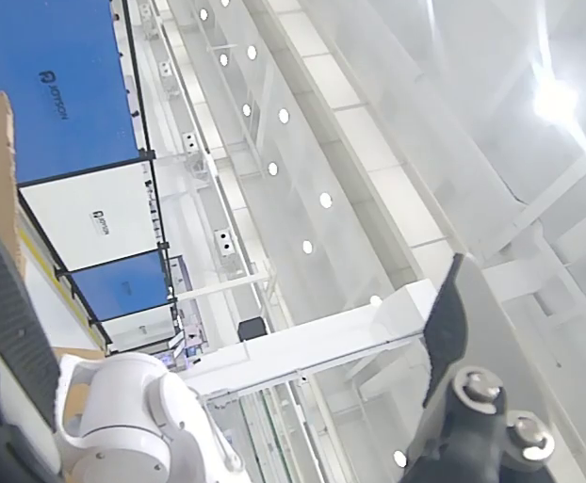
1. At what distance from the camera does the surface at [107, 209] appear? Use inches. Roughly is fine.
Estimated at 143 inches.
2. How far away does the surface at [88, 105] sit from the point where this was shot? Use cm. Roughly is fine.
It's roughly 272 centimetres from the lens.
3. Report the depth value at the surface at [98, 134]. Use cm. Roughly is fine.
Estimated at 295 centimetres.
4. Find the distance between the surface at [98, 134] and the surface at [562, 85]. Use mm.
Close to 4702 millimetres.
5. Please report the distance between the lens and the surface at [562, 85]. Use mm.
I'd estimate 4996 millimetres.
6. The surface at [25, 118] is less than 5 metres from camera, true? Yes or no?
Yes.
